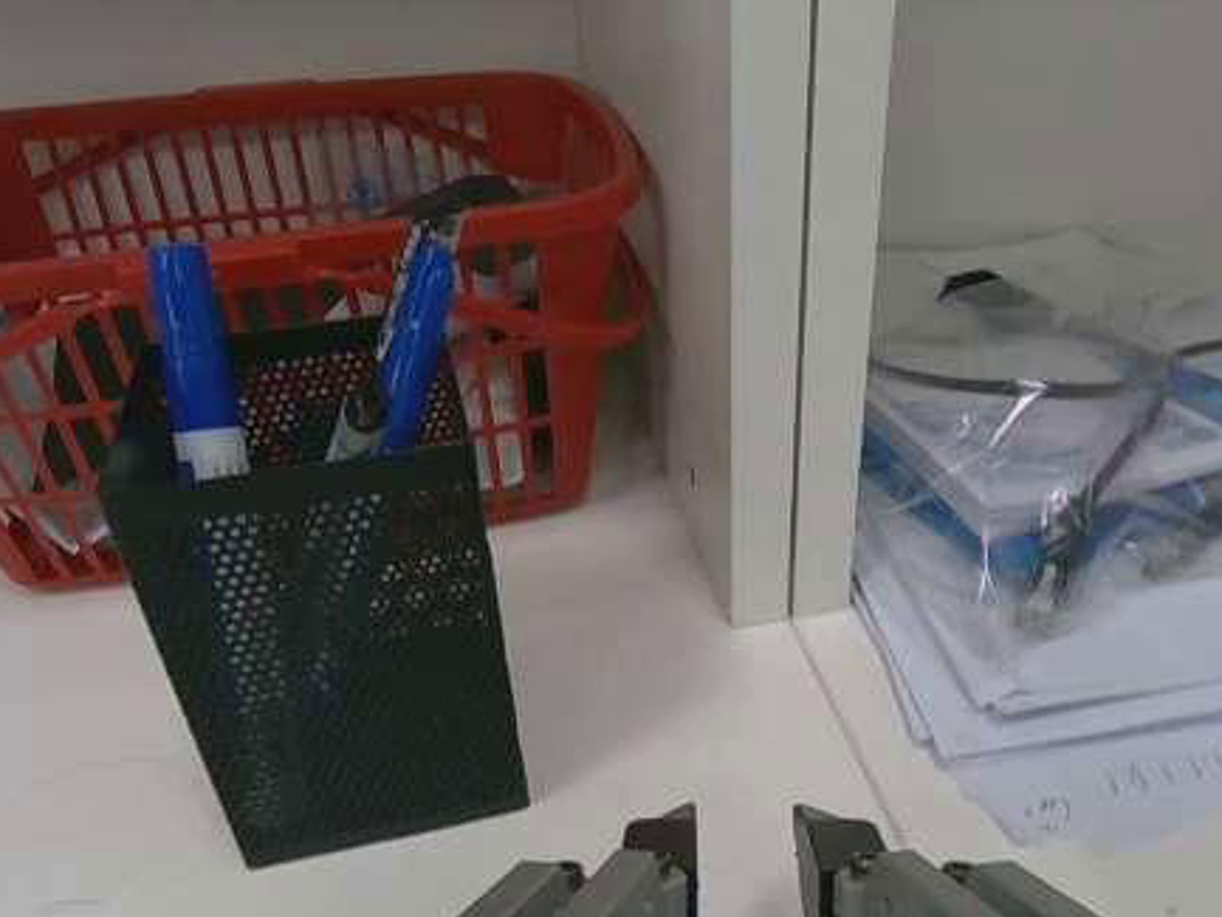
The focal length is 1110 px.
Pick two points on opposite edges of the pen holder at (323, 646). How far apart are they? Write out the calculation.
Physical size ≈ 12.6 cm
Edges: (258, 337), (365, 842)
Size in the image = √((365 - 258)² + (842 - 337)²) = 516 px
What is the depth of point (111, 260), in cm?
28.5
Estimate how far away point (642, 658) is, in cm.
33.3
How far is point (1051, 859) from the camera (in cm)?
27.0
